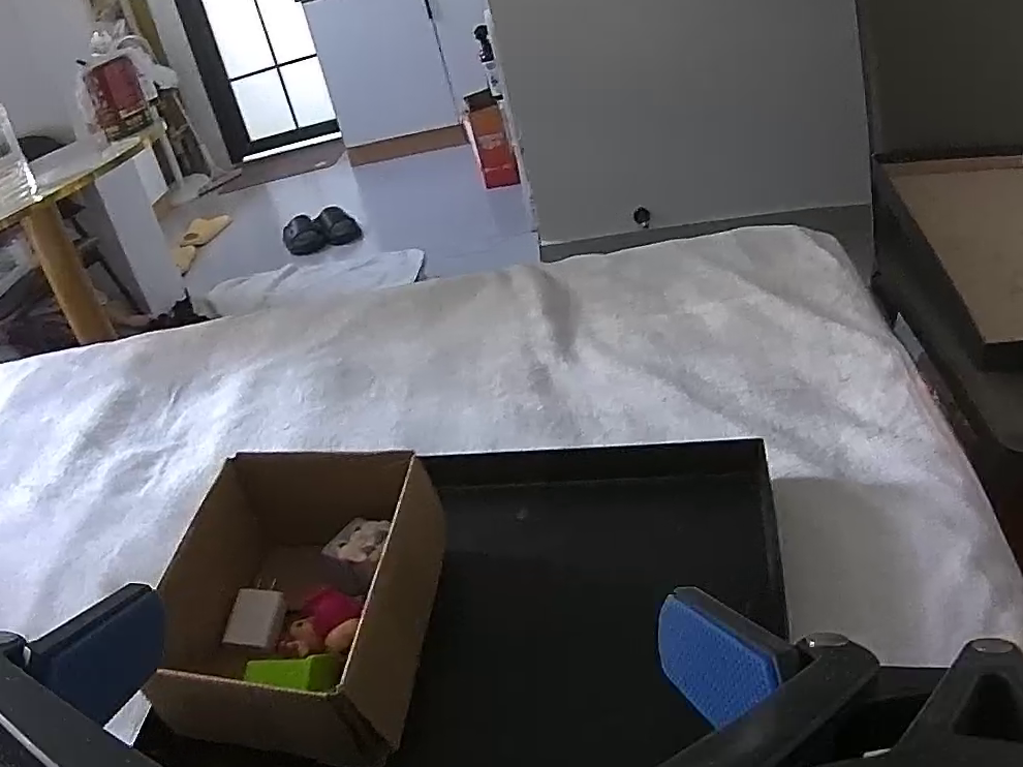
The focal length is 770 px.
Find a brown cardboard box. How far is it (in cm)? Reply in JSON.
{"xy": [271, 511], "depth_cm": 53.9}
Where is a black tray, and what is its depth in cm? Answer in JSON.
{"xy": [540, 698], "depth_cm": 41.2}
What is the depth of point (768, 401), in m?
0.565
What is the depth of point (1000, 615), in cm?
33.6
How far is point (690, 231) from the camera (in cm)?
163.5
